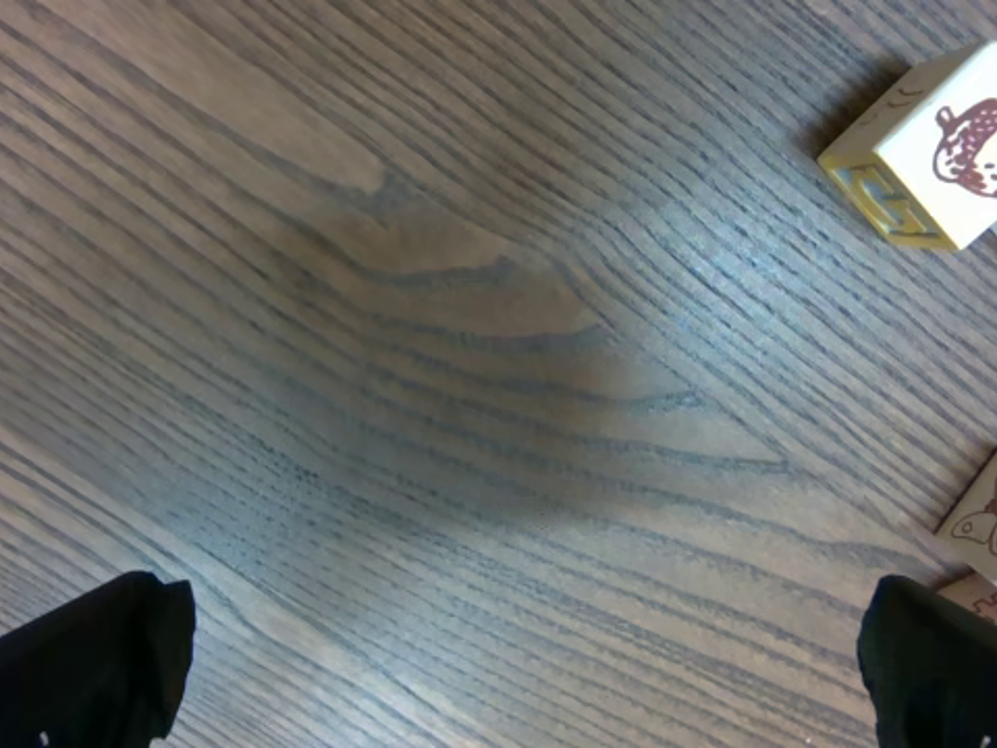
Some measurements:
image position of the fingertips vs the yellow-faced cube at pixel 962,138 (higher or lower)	lower
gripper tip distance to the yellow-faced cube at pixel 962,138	5.3 inches
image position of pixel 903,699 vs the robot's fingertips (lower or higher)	lower
